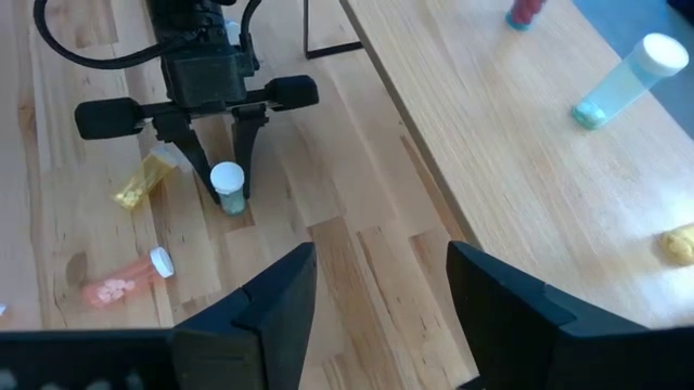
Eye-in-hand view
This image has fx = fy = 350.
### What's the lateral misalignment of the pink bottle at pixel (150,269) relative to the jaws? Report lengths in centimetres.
From here, 18.9 cm left.

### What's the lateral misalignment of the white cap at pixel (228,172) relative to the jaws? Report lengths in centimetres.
From here, 11.4 cm left.

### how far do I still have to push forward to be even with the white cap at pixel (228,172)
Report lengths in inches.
Approximately 7.0 in.

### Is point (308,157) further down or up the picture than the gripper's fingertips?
Point (308,157) is further up in the picture.

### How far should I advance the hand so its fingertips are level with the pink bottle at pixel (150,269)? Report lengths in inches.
6.5 in from the fingertips.

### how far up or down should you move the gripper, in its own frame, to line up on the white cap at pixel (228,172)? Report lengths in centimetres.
You'd move 2.8 cm down.

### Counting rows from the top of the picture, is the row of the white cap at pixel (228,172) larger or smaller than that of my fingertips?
The row number is smaller for the white cap at pixel (228,172).

